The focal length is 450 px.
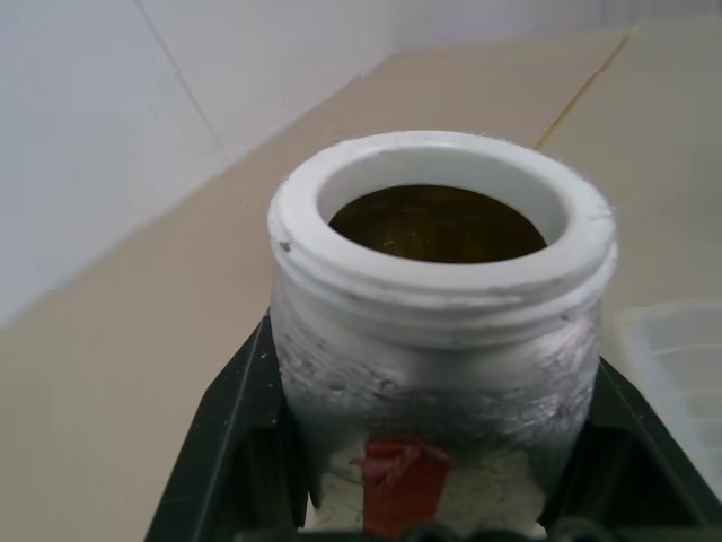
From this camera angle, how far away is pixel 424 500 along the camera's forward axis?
6.0cm

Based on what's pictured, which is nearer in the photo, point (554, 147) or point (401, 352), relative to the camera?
point (401, 352)

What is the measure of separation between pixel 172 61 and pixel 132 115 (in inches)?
3.11

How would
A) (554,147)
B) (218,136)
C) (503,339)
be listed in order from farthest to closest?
(218,136)
(554,147)
(503,339)

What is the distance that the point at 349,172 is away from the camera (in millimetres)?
62

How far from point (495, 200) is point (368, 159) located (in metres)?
0.020

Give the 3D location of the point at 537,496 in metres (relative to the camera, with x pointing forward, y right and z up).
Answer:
(0.063, 0.025, -0.032)

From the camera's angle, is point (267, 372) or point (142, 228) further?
point (142, 228)

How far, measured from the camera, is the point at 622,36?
55.6 centimetres

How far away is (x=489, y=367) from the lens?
52 millimetres

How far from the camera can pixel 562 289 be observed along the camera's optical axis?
5.1 centimetres

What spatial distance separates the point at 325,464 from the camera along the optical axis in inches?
2.47

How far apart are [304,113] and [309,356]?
2.124 ft

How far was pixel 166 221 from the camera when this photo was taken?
0.510 metres

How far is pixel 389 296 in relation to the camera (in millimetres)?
50

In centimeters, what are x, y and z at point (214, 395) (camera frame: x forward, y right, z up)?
(6.4, -2.1, -1.8)

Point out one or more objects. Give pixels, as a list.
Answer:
- jar [439,340]

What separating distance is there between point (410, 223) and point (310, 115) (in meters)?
0.638
